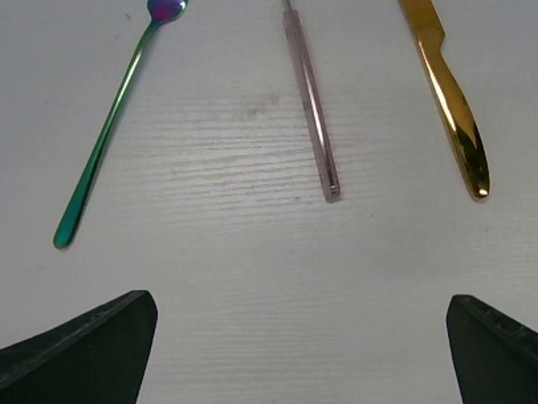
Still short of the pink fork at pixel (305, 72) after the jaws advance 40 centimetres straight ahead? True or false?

False.

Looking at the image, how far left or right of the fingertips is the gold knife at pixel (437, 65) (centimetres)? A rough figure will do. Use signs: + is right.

+8

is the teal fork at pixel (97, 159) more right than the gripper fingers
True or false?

False.

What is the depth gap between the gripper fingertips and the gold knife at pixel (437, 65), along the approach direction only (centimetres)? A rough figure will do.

20

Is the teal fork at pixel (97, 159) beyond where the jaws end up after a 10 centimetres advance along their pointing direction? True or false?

True.

